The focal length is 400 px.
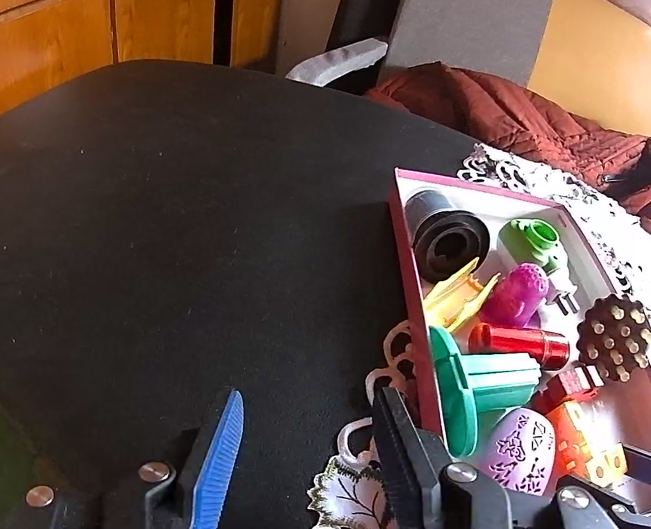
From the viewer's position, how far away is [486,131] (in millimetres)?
655

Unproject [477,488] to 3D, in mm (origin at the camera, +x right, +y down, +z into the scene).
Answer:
(32, 45, 67)

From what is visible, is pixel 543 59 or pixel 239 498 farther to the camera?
pixel 543 59

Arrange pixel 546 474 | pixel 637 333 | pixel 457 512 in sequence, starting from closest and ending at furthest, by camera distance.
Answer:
pixel 457 512, pixel 546 474, pixel 637 333

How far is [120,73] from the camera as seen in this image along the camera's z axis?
0.563 metres

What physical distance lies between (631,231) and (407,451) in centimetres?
53.0

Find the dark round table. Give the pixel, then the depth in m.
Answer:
(162, 203), 0.313 m

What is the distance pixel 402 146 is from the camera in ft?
1.452

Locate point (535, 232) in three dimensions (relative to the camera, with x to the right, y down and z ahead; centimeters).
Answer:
(16.5, -2.8, 27.8)

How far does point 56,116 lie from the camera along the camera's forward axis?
0.434 metres

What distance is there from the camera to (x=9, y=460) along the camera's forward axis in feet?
0.488

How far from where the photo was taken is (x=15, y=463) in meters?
0.148

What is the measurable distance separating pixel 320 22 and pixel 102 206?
4.128 ft

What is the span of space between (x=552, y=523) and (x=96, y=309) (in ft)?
0.865

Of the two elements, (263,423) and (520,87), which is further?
(520,87)

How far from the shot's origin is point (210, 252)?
27.8 cm

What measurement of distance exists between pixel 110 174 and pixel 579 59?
1.031 meters

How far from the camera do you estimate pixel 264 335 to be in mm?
233
